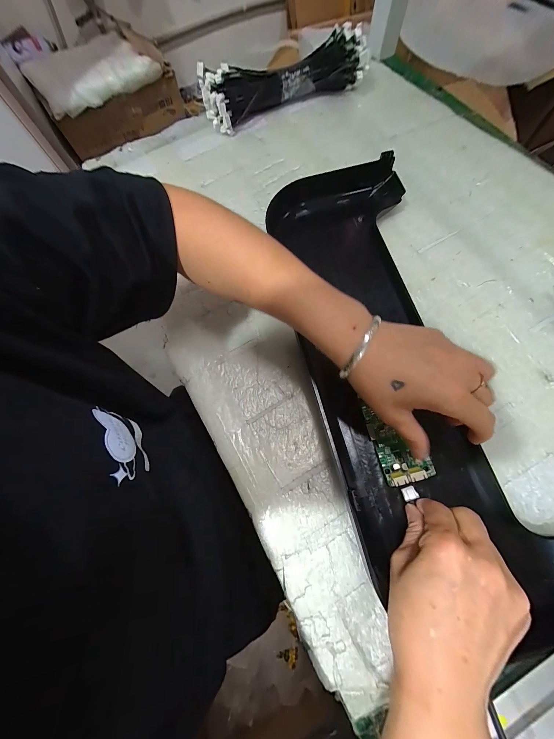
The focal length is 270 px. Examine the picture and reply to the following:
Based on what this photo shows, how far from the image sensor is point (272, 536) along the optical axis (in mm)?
256

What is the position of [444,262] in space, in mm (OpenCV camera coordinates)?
(213, -137, 342)

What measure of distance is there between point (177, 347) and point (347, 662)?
13.30 inches

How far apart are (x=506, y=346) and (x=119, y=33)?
1.624m

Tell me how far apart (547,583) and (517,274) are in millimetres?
323

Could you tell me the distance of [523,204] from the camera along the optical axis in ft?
1.201

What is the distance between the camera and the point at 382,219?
362mm

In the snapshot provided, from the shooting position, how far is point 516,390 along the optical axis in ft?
0.941

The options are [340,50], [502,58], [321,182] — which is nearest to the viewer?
[321,182]

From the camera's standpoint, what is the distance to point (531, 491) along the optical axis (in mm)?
255

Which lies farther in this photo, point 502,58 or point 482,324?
point 502,58

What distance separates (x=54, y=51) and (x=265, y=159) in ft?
4.014

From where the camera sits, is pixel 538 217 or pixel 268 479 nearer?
pixel 268 479

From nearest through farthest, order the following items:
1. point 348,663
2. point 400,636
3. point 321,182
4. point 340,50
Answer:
1. point 400,636
2. point 348,663
3. point 321,182
4. point 340,50

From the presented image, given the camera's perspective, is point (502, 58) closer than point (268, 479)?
No

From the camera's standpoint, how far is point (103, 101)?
1.013 m

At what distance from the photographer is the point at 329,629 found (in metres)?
0.231

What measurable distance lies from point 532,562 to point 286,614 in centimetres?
80.1

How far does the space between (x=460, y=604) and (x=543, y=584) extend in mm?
147

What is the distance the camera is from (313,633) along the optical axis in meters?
0.232

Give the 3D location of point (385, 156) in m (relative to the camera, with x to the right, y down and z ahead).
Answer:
(0.137, -0.269, 0.338)

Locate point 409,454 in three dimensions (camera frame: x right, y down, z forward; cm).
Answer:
(13.1, 8.4, 26.5)

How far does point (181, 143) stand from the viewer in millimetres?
433
